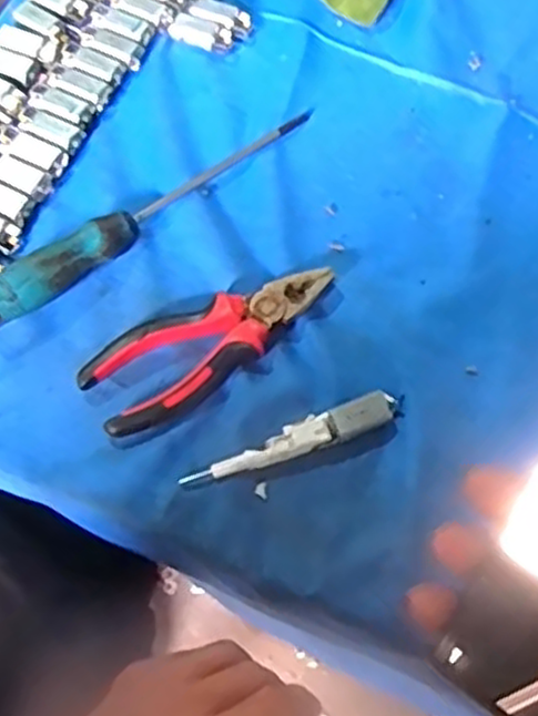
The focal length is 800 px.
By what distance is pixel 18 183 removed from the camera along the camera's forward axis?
1.665 feet

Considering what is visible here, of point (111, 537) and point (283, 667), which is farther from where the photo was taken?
point (283, 667)

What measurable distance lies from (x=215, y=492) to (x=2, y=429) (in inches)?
5.09

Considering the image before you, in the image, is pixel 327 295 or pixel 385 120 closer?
pixel 327 295

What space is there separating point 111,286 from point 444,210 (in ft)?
0.720

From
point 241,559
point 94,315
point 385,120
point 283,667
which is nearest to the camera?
point 241,559

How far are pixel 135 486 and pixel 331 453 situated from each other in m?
0.110

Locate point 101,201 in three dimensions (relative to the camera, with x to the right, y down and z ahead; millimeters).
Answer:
(-108, -102, 512)

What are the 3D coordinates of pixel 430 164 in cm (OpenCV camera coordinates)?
(10.9, -13.1, 52.9)

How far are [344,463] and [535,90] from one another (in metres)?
0.302

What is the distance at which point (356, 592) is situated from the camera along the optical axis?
42.4 centimetres

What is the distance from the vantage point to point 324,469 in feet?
1.482

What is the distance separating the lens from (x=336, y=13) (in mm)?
575

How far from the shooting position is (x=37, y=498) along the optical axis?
45.0 centimetres

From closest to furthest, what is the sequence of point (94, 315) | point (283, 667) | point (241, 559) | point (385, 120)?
point (241, 559), point (94, 315), point (385, 120), point (283, 667)

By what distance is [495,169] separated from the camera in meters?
0.523

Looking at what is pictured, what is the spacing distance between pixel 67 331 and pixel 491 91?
0.332 metres

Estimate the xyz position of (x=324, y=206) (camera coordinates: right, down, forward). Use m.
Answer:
(0.036, -0.099, 0.515)

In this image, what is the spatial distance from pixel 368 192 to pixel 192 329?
155 millimetres

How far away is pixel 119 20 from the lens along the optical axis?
22.12 inches

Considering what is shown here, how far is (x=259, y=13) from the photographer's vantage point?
1.876 feet

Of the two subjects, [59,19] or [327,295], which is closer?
[327,295]

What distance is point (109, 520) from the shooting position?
0.447 meters
